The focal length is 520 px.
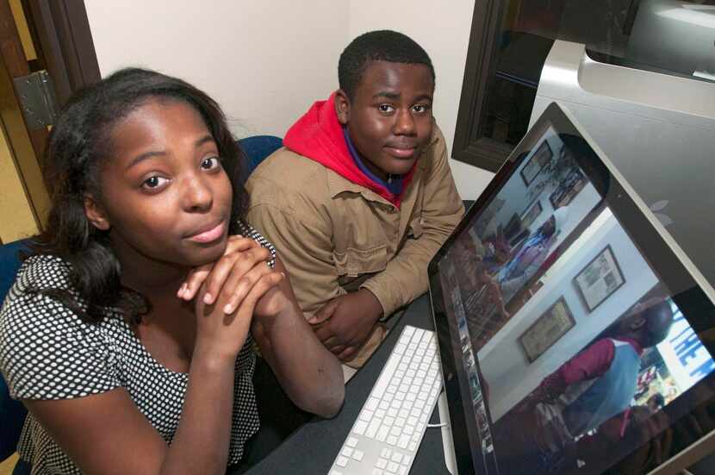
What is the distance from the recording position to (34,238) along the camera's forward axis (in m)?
0.92

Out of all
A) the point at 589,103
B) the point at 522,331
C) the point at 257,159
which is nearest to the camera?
the point at 522,331

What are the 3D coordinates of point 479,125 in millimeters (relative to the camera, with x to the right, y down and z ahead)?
(454, -417, 1937)

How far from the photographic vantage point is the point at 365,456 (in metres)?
0.86

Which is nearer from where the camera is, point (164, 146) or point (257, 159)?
point (164, 146)

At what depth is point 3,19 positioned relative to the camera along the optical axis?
47.4 inches

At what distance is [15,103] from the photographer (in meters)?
1.33

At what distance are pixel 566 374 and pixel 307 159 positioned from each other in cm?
87

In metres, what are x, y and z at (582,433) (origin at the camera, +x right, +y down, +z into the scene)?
(0.25, 0.22, 0.58)

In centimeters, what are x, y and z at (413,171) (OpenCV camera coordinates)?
(16, -19, 148)

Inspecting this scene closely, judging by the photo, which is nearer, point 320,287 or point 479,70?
point 320,287

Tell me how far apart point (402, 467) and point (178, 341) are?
1.55ft

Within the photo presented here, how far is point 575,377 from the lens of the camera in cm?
60

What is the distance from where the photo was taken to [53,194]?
0.81 m

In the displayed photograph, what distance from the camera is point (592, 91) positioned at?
3.04ft

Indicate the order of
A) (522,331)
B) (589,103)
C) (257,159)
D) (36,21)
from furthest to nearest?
1. (257,159)
2. (36,21)
3. (589,103)
4. (522,331)

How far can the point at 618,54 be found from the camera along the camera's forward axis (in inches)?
48.1

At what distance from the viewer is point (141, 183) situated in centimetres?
74

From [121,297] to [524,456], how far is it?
26.8 inches

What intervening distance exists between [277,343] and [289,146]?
0.55 metres

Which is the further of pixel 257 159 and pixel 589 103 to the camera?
pixel 257 159

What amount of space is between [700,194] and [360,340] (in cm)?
79

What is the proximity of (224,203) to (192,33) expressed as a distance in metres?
0.92
